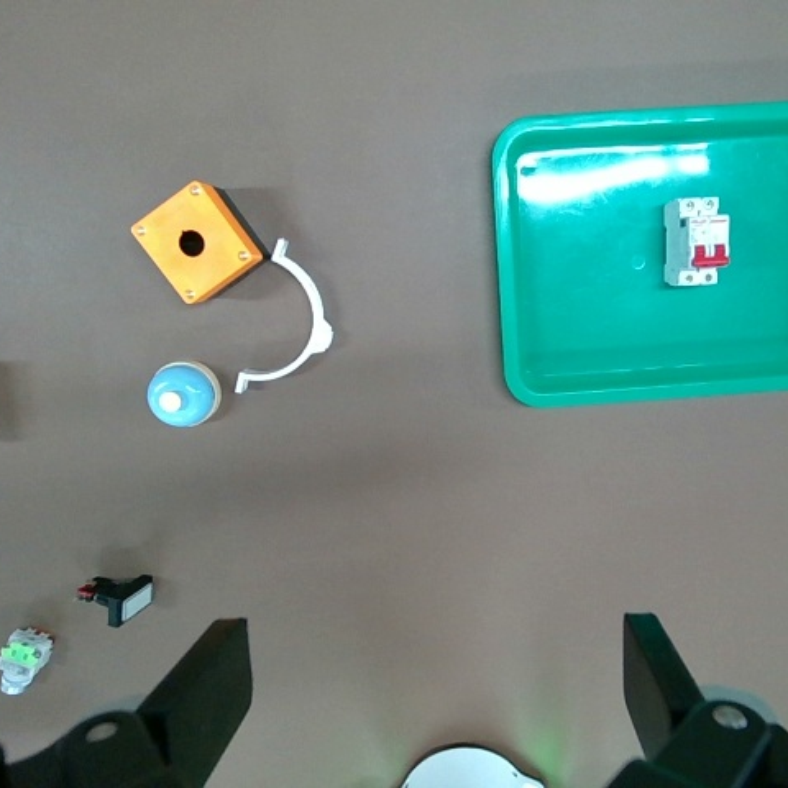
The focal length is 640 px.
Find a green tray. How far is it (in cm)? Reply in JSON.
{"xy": [672, 370], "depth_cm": 63.0}
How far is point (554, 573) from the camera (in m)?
0.681
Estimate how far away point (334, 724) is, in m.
0.712
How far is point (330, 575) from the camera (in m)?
0.671
